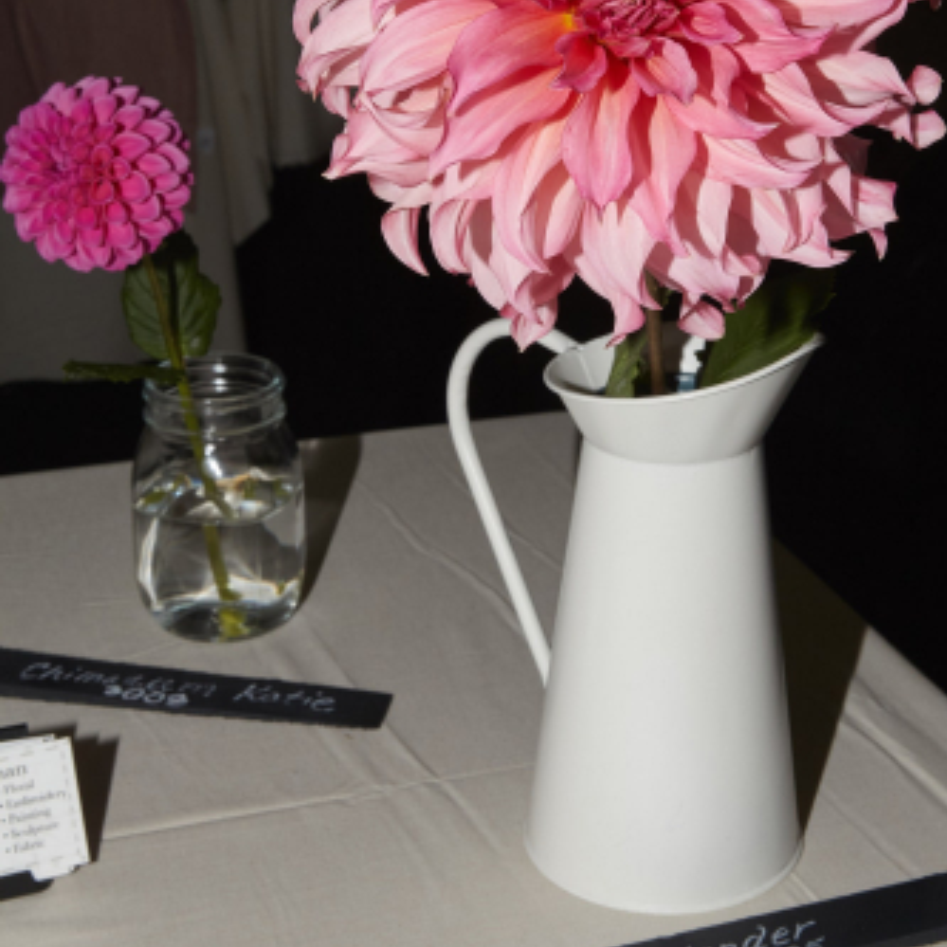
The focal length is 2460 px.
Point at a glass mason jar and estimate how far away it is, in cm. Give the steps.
Location: (220, 501)
Edge pixels: (217, 356), (220, 638)
Apparent span = √((220 - 217)² + (638 - 356)²) = 282 px
Physical span ≈ 16.6 cm
Distance from the camera = focal length · physical span / apparent span = 2460 · 16.6 / 282 = 144.8 cm
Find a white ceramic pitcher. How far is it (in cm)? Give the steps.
Location: (658, 644)
Edge pixels: (601, 342), (675, 911)
Apparent span = √((675 - 601)² + (911 - 342)²) = 574 px
Physical span ≈ 27.2 cm
Distance from the camera = focal length · physical span / apparent span = 2460 · 27.2 / 574 = 116.6 cm
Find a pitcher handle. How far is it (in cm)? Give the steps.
Location: (484, 482)
Edge pixels: (473, 331), (541, 678)
Apparent span = √((541 - 473)² + (678 - 331)²) = 354 px
Physical span ≈ 17.8 cm
Distance from the camera = focal length · physical span / apparent span = 2460 · 17.8 / 354 = 123.7 cm
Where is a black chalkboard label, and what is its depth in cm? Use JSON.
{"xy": [757, 945], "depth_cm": 117.3}
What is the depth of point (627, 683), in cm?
116.3
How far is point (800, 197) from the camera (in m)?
1.03
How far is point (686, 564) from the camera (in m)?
1.15
